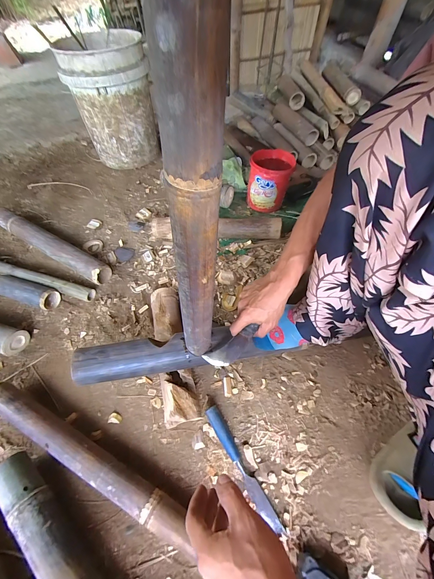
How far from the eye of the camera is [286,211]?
0.868 metres

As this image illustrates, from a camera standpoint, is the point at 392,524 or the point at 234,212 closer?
the point at 392,524

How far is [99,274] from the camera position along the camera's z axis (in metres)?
0.690

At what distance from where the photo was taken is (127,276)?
0.712 meters

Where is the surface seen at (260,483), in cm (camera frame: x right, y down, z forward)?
(7.9, 35.4, 45.8)

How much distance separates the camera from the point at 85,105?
793mm

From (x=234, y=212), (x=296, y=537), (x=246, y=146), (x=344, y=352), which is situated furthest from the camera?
(x=246, y=146)

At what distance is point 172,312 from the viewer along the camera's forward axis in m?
0.603

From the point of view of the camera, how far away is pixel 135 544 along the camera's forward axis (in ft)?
1.355

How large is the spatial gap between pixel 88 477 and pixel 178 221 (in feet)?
1.544

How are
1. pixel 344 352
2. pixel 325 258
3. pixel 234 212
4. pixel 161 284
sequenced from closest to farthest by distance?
pixel 325 258
pixel 344 352
pixel 161 284
pixel 234 212

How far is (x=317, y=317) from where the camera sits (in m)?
0.431

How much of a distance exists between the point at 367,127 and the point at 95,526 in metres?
0.669

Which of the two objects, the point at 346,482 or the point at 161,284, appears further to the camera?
the point at 161,284

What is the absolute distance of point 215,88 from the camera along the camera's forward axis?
0.165 m

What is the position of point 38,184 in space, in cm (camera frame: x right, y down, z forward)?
(-72.0, -42.6, 95.0)

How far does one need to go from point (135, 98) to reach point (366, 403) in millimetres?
1115

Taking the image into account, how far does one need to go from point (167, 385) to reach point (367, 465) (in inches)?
16.11

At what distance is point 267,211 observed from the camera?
2.811 feet

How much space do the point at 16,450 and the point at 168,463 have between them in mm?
312

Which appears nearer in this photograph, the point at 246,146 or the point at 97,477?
the point at 97,477

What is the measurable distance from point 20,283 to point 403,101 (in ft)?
2.737

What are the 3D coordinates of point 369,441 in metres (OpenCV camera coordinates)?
(0.299, 0.299, 0.498)
